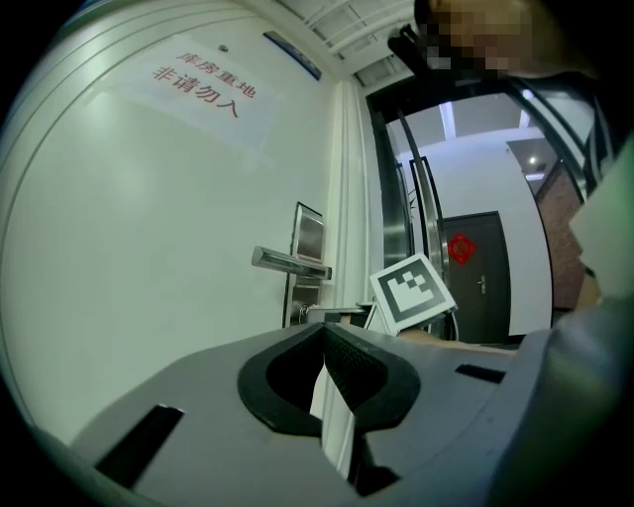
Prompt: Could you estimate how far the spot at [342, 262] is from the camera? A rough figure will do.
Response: 31cm

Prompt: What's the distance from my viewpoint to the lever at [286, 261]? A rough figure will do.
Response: 17cm

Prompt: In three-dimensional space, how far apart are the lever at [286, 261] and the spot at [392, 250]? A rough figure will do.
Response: 52cm

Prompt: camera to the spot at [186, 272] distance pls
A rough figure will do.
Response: 14cm

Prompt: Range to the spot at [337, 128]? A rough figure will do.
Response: 41cm

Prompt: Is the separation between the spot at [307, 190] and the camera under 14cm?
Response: Nope

